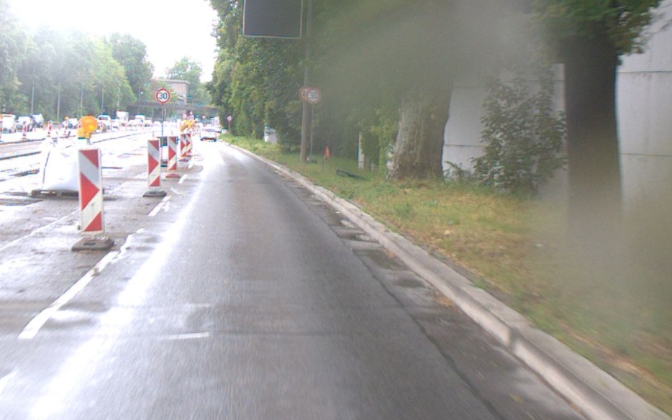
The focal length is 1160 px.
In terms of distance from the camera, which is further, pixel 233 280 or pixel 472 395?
pixel 233 280

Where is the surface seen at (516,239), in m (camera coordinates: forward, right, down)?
(14.48, 2.23, 0.35)

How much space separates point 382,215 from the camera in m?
18.6

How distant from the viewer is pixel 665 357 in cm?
699

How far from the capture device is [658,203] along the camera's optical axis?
64.1 feet

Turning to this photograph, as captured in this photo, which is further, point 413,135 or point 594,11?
point 413,135

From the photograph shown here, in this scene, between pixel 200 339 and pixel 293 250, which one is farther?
pixel 293 250

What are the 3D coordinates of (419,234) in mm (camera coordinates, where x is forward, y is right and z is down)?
(15408, 1099, 302)

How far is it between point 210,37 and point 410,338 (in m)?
61.1

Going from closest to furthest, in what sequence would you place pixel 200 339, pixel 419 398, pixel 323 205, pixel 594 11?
1. pixel 419 398
2. pixel 200 339
3. pixel 594 11
4. pixel 323 205

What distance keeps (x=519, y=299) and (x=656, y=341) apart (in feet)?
6.06

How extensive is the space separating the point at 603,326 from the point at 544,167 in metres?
18.0

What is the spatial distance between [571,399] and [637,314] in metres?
1.89

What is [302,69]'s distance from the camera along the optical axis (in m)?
47.2

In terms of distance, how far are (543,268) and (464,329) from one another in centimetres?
259

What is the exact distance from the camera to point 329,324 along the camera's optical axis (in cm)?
915

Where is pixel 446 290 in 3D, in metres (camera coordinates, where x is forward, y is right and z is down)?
(11.18, 1.05, 0.73)

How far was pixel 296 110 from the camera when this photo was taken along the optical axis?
56.0m

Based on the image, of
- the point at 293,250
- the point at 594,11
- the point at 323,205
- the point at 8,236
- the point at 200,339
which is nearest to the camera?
the point at 200,339

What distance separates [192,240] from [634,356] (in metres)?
8.87

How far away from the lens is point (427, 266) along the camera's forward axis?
12.6 meters

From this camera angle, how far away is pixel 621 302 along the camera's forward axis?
9381 mm

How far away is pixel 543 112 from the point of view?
1049 inches
